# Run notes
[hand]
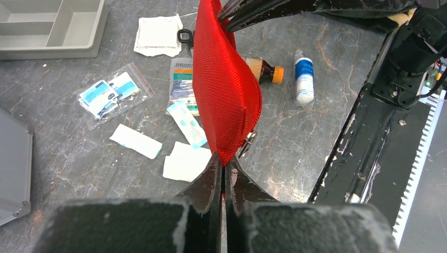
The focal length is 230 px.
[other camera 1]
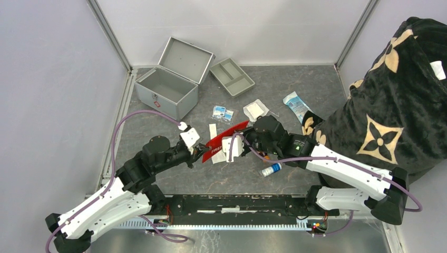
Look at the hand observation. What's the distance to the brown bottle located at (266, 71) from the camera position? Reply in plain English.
Somewhere near 39.5 centimeters.
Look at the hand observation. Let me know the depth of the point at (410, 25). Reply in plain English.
About 36.2 centimeters from the camera.
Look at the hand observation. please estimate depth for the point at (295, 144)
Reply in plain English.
Depth: 38.0 centimeters.
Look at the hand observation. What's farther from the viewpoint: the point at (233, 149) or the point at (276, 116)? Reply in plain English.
The more distant is the point at (276, 116).
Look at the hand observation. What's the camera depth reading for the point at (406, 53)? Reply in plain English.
39.2 centimeters from the camera.
